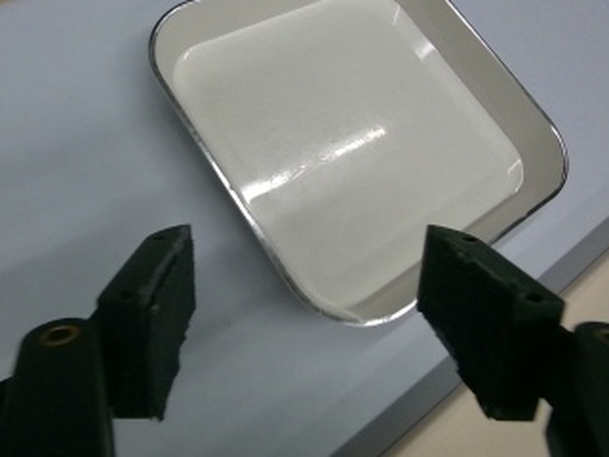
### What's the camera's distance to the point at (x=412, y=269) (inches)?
7.1

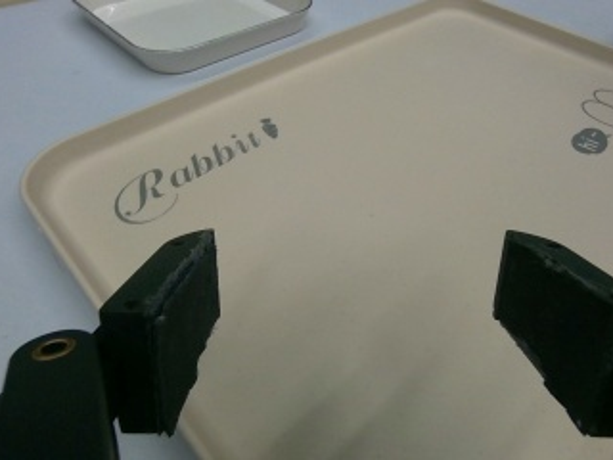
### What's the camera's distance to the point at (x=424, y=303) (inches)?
6.8

